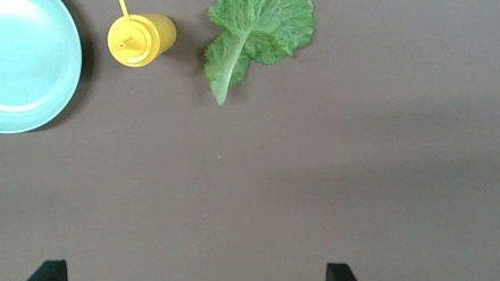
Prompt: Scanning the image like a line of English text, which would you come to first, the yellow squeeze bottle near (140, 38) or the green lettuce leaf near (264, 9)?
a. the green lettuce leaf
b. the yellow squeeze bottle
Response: b

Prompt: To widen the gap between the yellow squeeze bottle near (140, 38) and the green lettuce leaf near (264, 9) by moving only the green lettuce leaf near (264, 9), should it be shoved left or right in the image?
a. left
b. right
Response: b

